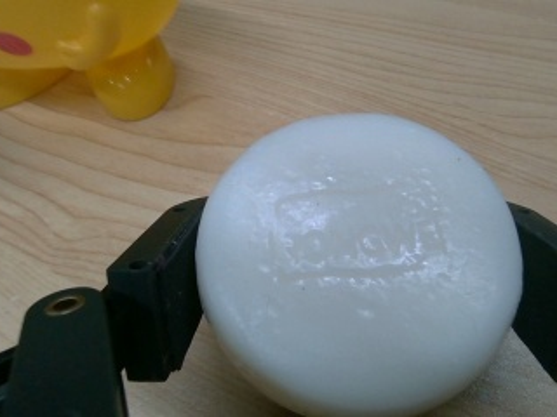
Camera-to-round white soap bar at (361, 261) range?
0.067 meters.
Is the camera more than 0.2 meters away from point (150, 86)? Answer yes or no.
No.
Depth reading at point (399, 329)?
0.062 meters.
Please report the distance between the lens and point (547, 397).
0.090 meters.
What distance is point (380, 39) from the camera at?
0.167 meters.
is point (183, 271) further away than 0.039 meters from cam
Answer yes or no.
Yes.
